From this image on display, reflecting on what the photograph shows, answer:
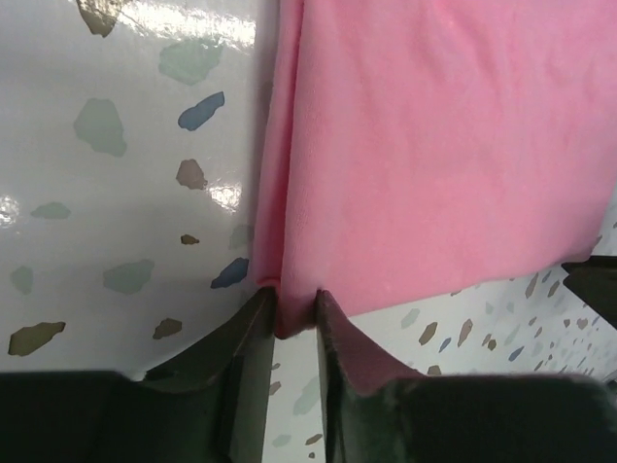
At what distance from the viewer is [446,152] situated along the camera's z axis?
158 mm

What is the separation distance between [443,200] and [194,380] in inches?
5.38

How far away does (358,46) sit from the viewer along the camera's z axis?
121 millimetres

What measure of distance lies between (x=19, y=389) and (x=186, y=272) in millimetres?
98

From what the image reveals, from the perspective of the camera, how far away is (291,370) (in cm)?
17.4

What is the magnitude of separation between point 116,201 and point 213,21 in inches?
2.31

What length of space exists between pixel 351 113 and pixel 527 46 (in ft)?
0.313

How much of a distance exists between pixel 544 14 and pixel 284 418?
21.8 cm

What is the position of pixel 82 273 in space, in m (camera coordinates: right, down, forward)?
(-0.068, 0.013, 0.113)

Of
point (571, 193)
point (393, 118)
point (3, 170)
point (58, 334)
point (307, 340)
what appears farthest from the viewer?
point (571, 193)

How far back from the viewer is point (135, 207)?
0.114 m

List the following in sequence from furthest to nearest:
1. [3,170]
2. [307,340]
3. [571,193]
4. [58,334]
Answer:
[571,193], [307,340], [58,334], [3,170]

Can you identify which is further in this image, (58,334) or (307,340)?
(307,340)

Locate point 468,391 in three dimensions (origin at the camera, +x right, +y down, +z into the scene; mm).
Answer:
(14, 14, 33)

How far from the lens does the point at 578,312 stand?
345mm

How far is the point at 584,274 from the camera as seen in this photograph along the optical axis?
0.223 metres

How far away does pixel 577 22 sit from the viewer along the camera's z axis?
17.0cm

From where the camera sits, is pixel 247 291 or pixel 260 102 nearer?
pixel 260 102

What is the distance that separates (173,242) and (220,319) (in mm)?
37

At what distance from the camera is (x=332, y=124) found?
4.90 inches

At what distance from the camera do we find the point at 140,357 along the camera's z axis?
13.3cm

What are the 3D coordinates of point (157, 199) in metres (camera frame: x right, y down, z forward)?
(-0.046, -0.010, 0.117)
